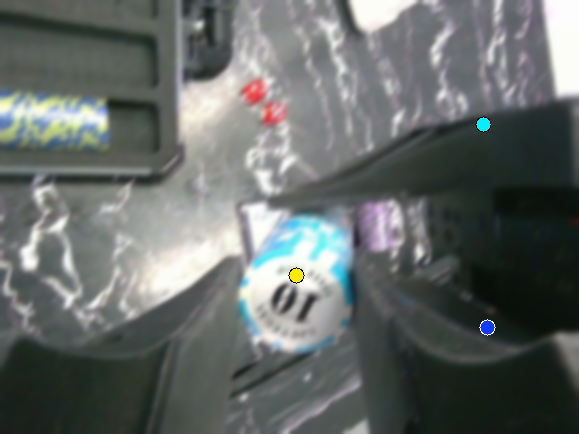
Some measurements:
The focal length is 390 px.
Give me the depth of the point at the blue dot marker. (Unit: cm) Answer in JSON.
{"estimate_cm": 12.8}
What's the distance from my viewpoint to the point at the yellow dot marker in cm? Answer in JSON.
{"estimate_cm": 13.1}
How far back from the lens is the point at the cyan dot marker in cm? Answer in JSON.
{"estimate_cm": 11.4}
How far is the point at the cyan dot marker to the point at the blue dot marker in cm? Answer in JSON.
{"estimate_cm": 6.7}
